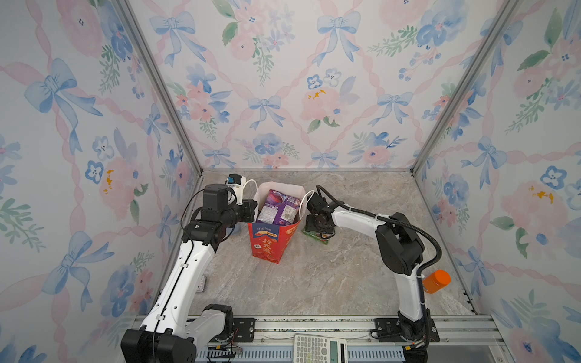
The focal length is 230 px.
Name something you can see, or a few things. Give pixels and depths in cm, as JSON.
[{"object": "aluminium base rail", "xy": [266, 340], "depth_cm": 74.1}, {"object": "white calculator", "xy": [307, 349], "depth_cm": 71.1}, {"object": "small square clock", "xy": [201, 286], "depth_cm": 82.0}]
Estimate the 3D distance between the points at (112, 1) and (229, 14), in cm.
34.0
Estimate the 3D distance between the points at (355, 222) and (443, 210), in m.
0.652
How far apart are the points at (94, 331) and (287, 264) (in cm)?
59.9
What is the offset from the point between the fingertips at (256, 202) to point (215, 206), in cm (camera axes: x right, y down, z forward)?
-6.4, 0.1, -21.6
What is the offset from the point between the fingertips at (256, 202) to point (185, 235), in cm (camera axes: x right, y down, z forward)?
-11.5, 6.4, -26.2
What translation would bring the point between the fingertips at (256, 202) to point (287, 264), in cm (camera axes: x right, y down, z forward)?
10.5, 25.4, 13.0
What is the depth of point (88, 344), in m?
0.596
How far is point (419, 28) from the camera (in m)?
0.777
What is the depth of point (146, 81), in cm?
84.4
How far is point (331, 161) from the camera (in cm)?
123.2
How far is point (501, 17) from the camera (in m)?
0.720
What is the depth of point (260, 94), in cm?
95.2
